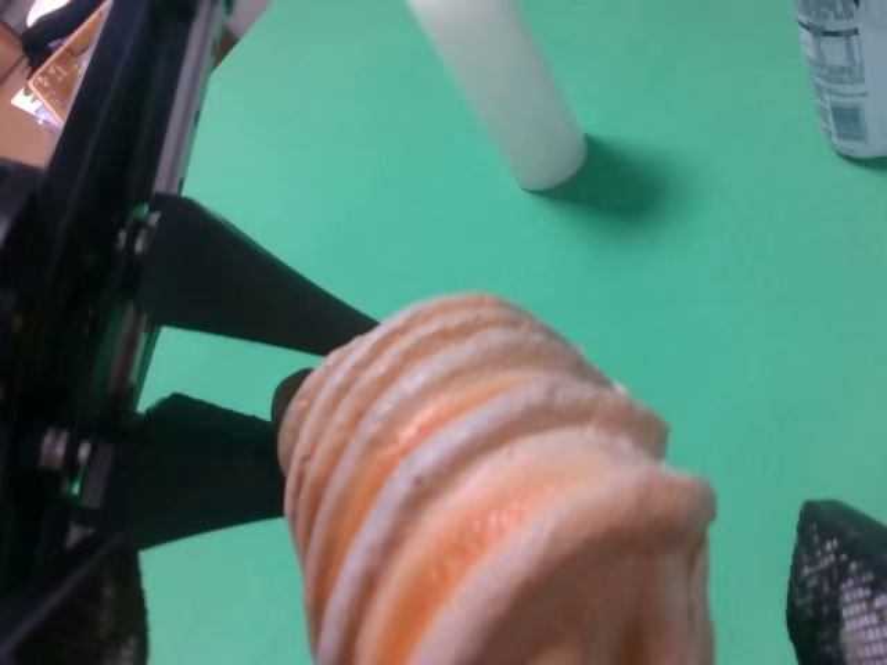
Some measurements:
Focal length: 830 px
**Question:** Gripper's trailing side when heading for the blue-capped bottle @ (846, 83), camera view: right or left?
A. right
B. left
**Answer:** B.

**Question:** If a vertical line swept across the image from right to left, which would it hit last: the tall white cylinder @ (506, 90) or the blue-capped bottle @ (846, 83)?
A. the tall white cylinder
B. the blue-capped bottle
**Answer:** A.

